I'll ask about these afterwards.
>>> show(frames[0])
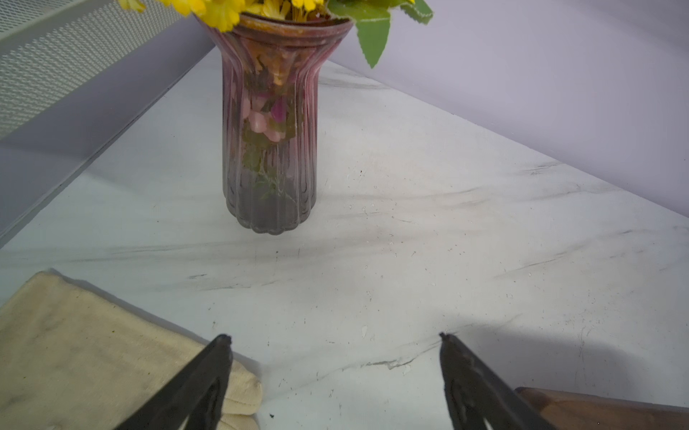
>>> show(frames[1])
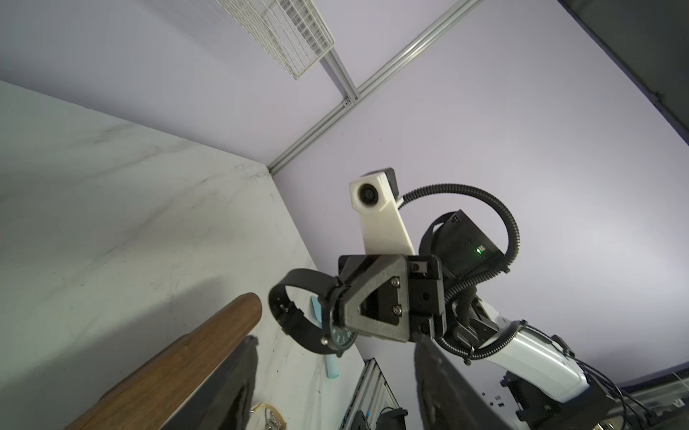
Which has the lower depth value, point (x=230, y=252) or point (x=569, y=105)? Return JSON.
{"estimate": "point (x=230, y=252)"}
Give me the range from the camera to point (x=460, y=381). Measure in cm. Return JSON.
{"estimate_cm": 7.1}
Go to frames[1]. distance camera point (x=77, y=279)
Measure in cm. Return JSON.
{"estimate_cm": 29.1}
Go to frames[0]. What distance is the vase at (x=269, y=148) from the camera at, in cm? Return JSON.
{"estimate_cm": 18.1}
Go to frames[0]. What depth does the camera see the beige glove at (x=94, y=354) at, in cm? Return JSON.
{"estimate_cm": 19.5}
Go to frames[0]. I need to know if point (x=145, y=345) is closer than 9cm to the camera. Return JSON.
{"estimate": false}
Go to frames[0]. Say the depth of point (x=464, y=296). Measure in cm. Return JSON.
{"estimate_cm": 30.4}
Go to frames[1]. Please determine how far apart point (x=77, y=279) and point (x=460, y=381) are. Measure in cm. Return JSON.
{"estimate_cm": 41.4}
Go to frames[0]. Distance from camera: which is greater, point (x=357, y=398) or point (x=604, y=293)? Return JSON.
{"estimate": "point (x=604, y=293)"}
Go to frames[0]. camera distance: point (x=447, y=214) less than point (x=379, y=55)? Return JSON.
{"estimate": false}
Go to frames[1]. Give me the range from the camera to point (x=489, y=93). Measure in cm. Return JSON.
{"estimate_cm": 70.6}
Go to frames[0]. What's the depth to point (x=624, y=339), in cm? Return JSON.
{"estimate_cm": 33.2}
